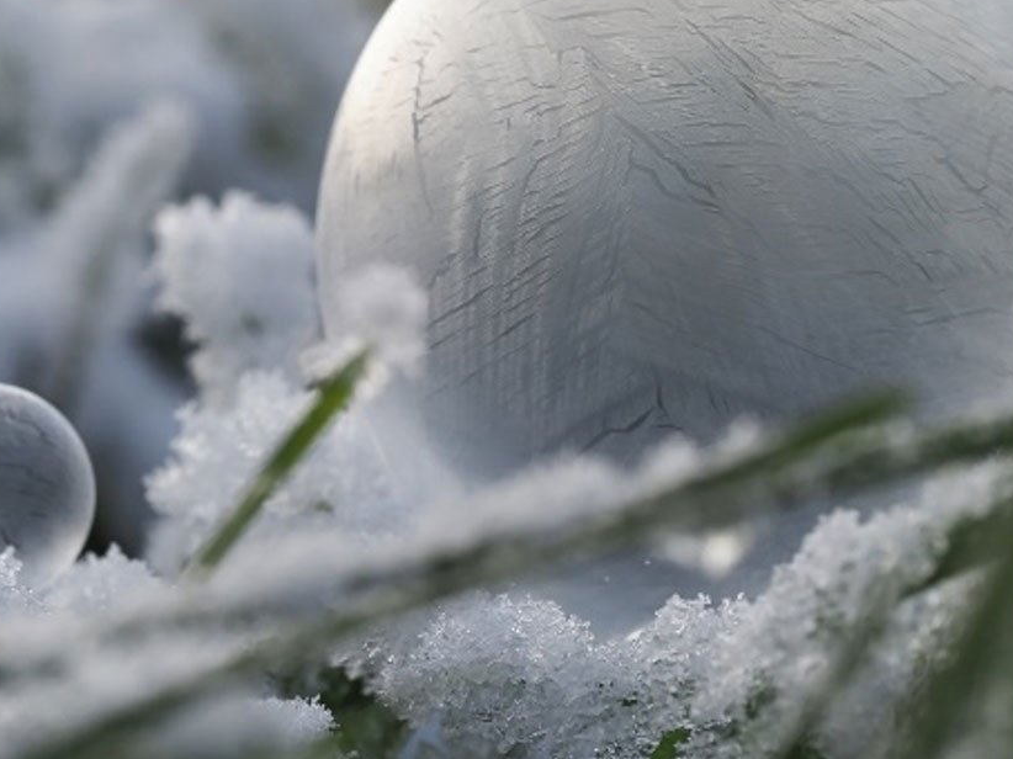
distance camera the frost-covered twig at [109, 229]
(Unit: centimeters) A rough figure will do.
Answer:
About 26 cm.
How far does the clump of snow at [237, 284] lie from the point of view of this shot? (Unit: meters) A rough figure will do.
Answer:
About 0.22 m.
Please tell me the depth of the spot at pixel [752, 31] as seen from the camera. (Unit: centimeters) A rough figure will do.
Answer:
About 18 cm.
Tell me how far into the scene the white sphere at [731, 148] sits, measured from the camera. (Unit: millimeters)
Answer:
About 172 mm.
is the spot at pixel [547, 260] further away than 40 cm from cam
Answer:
No.
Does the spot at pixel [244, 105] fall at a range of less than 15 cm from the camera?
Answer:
No.
